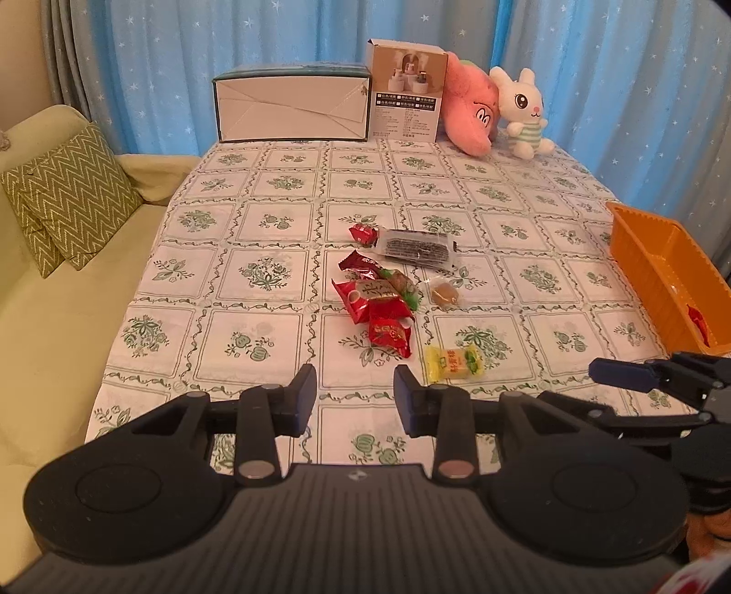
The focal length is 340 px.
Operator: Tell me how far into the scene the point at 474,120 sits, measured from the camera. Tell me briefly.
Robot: The depth of the point at 474,120 is 556 mm.
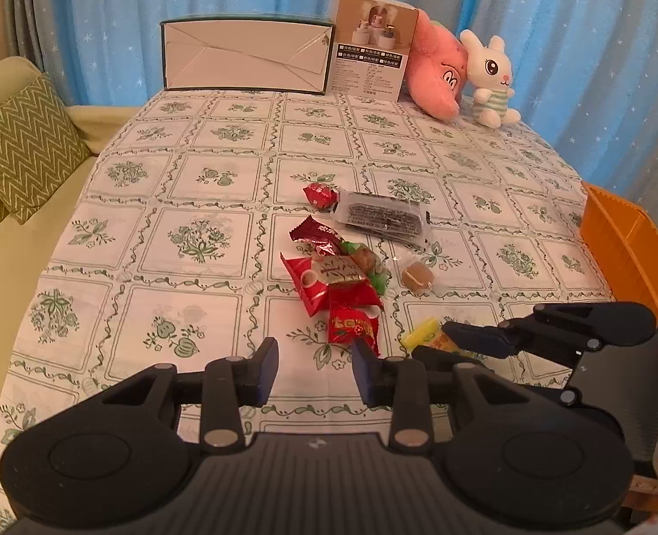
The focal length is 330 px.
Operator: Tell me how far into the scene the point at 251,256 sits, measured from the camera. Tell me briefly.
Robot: The depth of the point at 251,256 is 247 mm.
